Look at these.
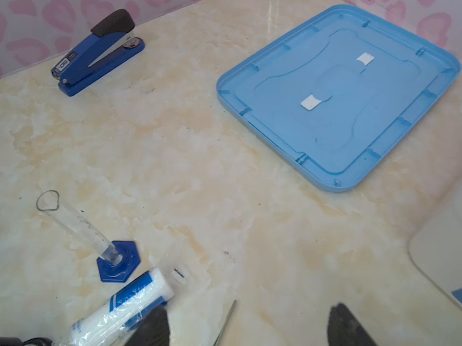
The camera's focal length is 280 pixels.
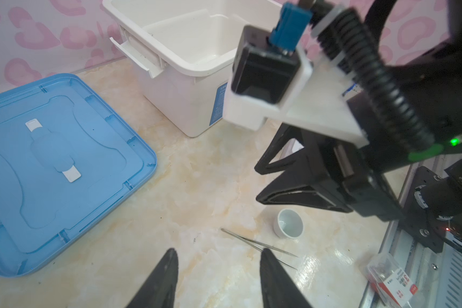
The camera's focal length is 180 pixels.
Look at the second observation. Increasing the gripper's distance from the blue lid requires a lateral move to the right.
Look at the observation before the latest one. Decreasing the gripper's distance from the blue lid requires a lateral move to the right.
